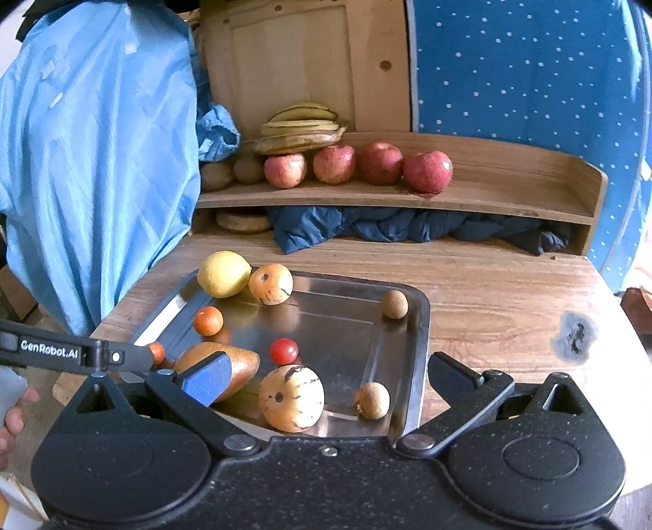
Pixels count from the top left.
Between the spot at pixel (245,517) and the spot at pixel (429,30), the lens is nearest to the spot at pixel (245,517).
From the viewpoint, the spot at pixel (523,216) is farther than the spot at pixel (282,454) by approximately 298 mm.
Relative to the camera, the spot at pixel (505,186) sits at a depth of 404 mm.
